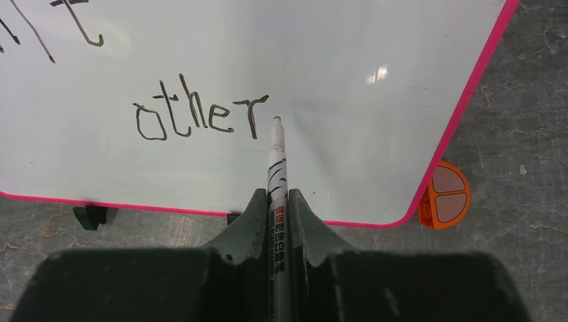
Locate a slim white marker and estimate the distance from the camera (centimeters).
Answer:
[276,161], 14.4 centimeters

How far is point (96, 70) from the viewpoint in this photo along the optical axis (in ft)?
0.618

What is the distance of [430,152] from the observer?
0.681ft

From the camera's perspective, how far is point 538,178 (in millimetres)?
298

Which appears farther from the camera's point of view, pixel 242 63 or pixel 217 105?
pixel 217 105

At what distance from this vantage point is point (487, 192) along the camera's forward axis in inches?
11.77

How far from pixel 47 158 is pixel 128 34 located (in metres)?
0.160

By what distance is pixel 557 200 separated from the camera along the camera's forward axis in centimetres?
29.6

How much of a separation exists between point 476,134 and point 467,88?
161mm

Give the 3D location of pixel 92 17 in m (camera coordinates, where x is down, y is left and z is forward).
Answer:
(-0.082, 0.109, 0.165)

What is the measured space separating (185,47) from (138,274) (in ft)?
0.549

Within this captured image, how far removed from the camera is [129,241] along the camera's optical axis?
1.023 ft

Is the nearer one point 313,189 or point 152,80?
point 152,80

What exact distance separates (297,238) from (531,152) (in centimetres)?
33.4

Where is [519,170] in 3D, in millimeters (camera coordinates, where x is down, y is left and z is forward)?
(9, -243, 299)

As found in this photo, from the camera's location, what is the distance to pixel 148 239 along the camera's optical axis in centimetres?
31.1

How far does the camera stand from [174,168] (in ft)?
0.809

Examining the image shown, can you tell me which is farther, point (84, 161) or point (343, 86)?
point (84, 161)
